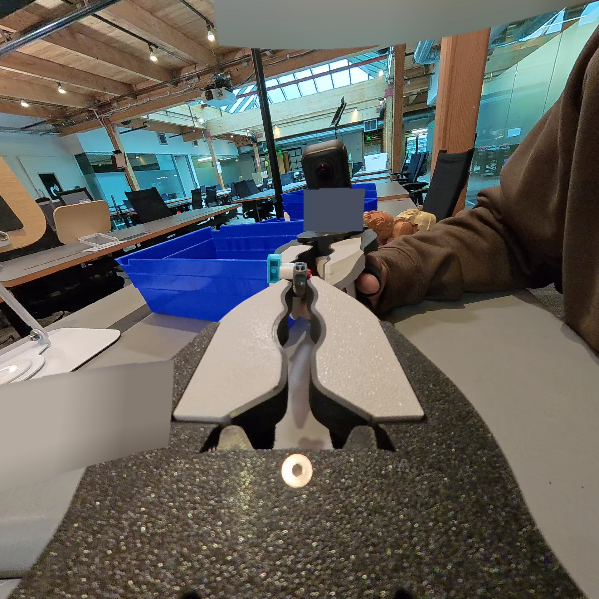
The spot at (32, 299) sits 157.4 centimeters from the camera.
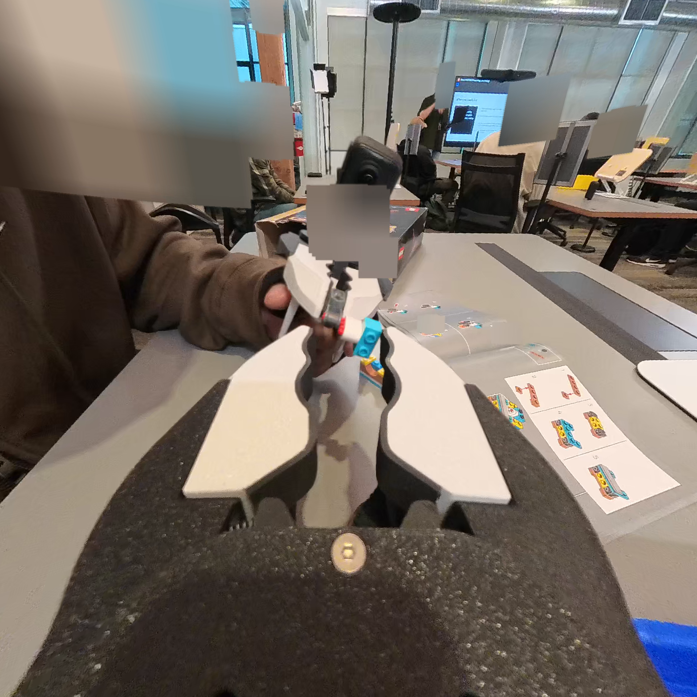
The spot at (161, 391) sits 28.5 centimeters from the camera.
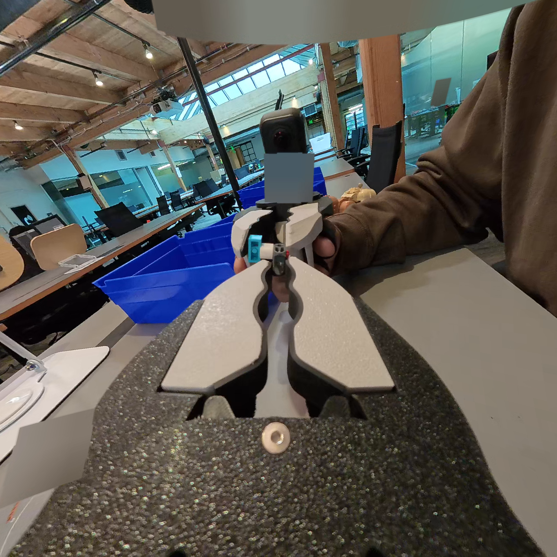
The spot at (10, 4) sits 173.9 centimeters from the camera.
